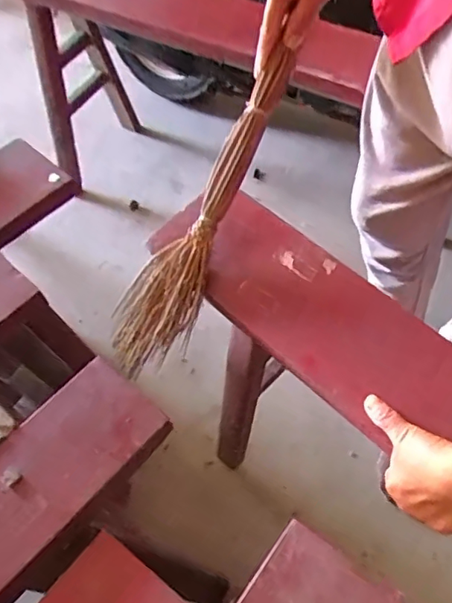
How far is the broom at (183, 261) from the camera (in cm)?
60.3
